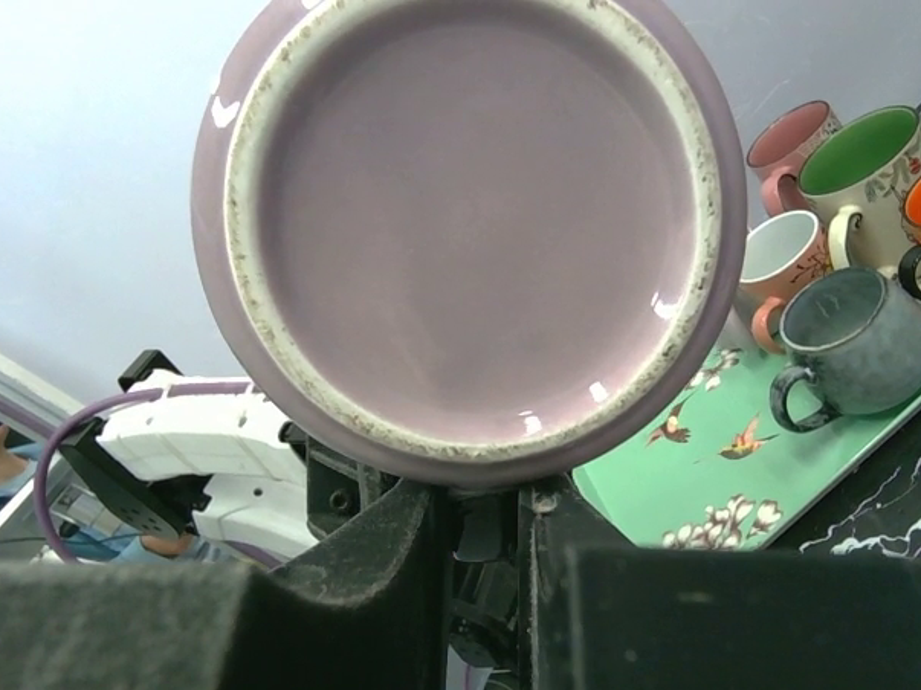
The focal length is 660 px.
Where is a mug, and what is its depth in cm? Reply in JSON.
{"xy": [859, 332], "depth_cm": 44.1}
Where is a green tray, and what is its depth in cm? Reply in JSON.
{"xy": [683, 495], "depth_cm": 59.3}
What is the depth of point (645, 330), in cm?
10.0
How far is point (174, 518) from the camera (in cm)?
48.1
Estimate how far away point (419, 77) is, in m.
0.09
